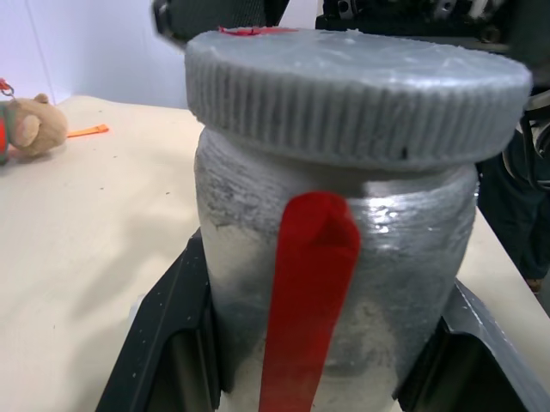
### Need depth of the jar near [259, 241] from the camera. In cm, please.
5.5cm.

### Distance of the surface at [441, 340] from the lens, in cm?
6.1cm.

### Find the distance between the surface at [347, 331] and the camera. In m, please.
0.056m.

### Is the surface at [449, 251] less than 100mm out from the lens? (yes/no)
Yes.

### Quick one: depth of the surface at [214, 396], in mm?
68mm.

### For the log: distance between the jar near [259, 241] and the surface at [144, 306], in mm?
26mm.

